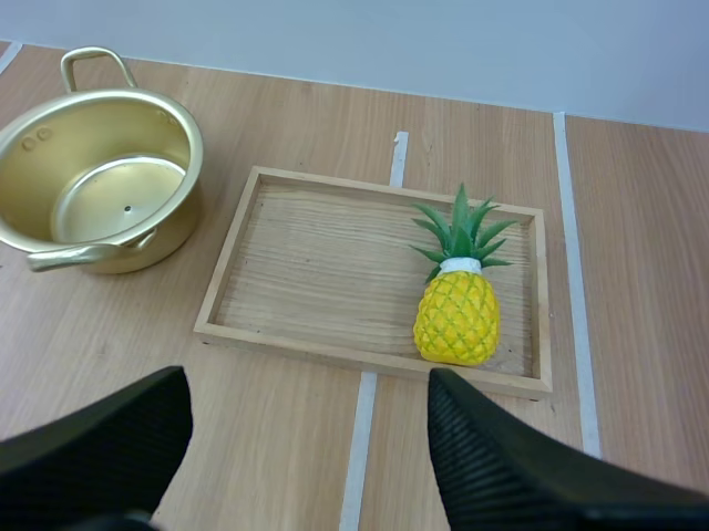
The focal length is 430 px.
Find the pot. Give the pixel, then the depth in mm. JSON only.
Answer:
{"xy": [104, 198], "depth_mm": 382}

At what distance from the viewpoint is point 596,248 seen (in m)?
0.381

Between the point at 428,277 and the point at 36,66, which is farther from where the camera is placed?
the point at 36,66

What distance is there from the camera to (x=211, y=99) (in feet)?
1.491

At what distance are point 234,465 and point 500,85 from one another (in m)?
0.426

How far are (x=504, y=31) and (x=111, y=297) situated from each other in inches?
16.37

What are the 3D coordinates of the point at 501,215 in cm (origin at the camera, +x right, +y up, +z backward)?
(12.6, 4.8, -37.4)

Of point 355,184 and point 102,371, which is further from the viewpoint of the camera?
point 355,184

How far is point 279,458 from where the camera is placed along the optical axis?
0.971 ft

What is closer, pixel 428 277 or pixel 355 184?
pixel 428 277

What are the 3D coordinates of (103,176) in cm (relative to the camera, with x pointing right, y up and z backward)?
(-23.4, 8.6, -39.2)

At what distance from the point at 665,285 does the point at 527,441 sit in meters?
0.376

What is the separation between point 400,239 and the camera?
370 mm

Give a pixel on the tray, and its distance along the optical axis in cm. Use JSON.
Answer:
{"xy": [309, 276], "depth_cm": 35.2}

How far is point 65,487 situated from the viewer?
0.228 ft

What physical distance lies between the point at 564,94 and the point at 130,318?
0.462m

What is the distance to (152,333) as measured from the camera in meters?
0.335

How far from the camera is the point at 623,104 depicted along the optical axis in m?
0.437

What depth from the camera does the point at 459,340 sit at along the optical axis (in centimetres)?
27.4
